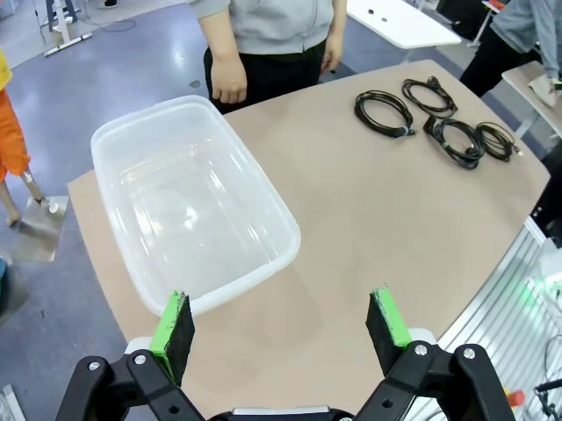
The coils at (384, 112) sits 74 centimetres from the camera.
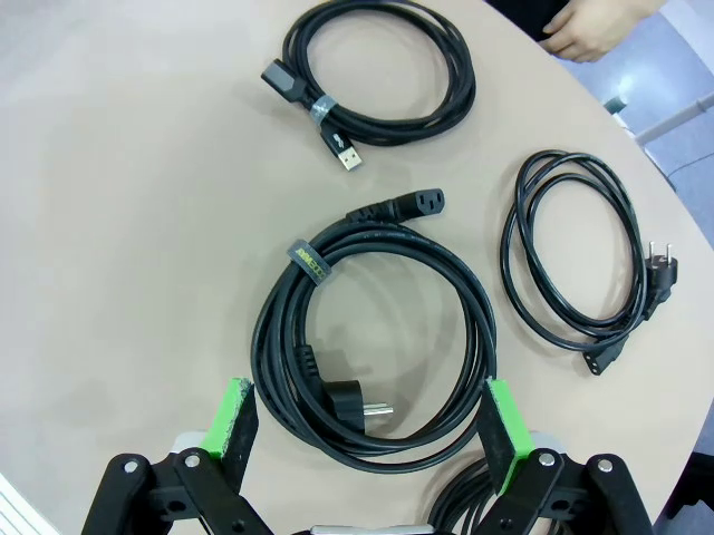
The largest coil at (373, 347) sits 26 centimetres from the camera.
